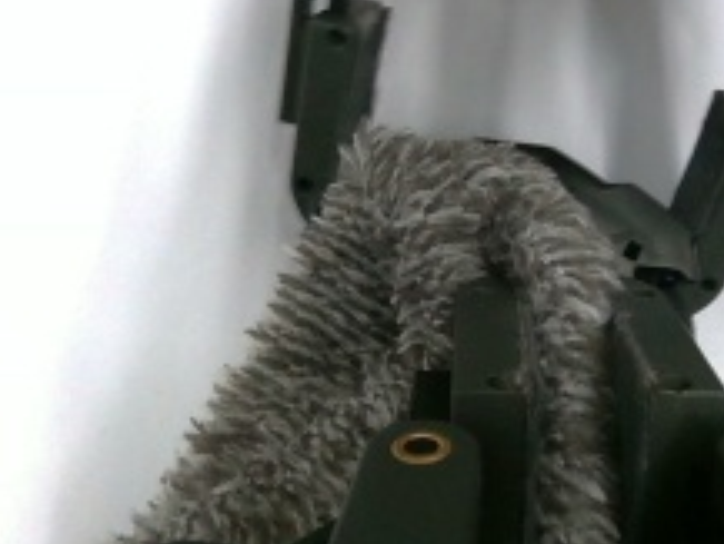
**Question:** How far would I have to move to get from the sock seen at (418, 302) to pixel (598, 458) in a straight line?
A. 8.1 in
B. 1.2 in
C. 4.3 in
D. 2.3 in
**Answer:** B. 1.2 in

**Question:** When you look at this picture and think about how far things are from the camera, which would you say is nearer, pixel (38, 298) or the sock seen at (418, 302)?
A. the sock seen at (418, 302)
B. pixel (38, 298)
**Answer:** A. the sock seen at (418, 302)

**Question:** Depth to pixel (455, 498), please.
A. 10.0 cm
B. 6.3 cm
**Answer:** B. 6.3 cm

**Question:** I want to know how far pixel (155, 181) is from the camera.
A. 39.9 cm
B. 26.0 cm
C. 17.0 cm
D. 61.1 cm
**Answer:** C. 17.0 cm

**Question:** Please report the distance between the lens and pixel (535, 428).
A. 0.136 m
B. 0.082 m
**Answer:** B. 0.082 m

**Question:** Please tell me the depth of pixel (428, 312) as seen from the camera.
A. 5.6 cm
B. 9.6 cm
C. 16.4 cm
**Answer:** B. 9.6 cm

